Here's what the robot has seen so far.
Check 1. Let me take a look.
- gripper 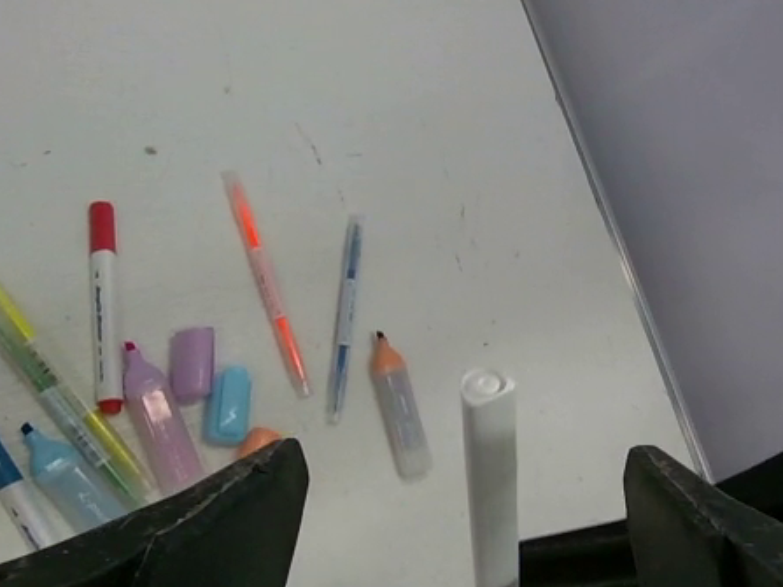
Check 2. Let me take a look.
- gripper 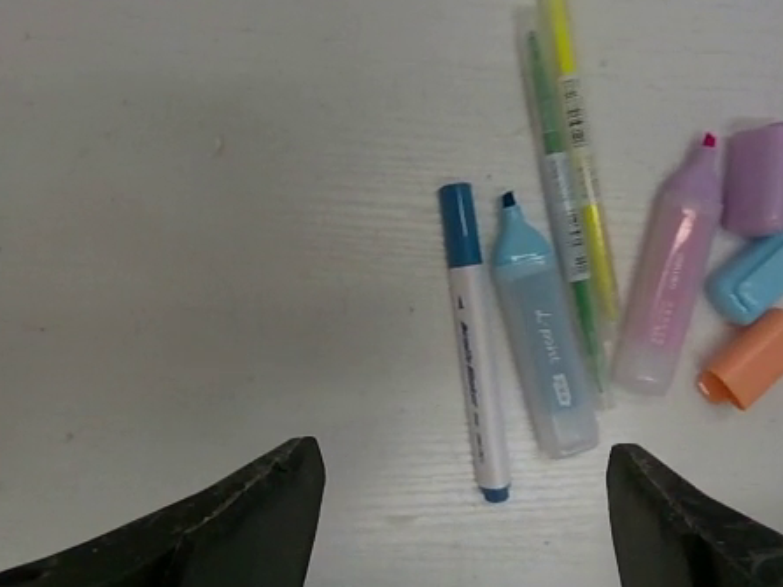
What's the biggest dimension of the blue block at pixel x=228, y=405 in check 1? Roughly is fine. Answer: It measures roughly 5 cm.
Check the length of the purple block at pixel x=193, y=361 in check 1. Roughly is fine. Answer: Roughly 4 cm.
